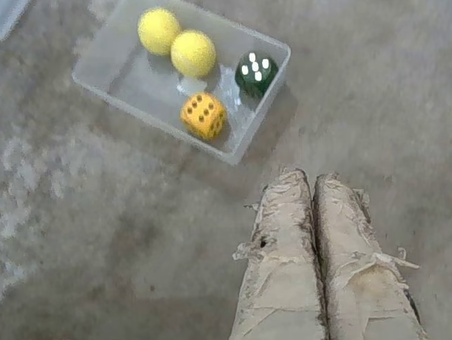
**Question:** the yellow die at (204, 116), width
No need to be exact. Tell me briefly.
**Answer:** roughly 0.07 m

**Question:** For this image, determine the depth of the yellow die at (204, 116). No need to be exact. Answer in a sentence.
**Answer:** Its depth is about 0.63 m.

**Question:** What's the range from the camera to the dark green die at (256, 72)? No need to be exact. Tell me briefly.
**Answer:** Somewhere near 0.64 m.

